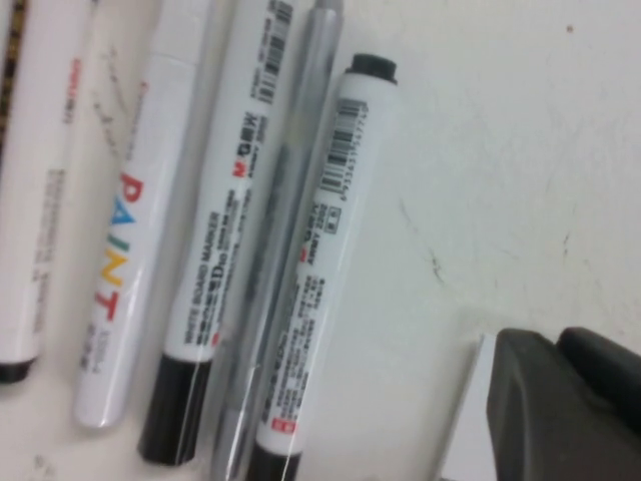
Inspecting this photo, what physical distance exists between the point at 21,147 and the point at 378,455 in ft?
0.482

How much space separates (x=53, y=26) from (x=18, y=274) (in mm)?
72

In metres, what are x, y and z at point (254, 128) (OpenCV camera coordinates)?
(-0.019, -0.034, 0.175)

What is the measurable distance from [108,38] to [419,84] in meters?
0.094

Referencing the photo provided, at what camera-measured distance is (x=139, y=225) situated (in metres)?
0.179

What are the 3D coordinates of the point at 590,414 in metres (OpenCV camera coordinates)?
(0.038, 0.024, 0.088)

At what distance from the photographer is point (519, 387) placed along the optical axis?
0.097m

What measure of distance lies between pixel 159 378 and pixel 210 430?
0.092 feet

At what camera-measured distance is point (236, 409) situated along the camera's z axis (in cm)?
19.5

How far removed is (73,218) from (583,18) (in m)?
0.167

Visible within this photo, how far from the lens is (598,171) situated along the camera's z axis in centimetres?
19.2

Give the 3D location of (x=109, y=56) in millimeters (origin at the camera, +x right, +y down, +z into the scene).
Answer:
(-64, -57, 184)

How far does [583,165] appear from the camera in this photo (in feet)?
0.627

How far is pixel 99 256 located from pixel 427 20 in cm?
12.4

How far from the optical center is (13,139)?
17.4cm

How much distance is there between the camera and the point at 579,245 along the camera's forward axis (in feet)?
0.643

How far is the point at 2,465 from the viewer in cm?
20.6

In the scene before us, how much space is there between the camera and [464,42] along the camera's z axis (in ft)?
0.606
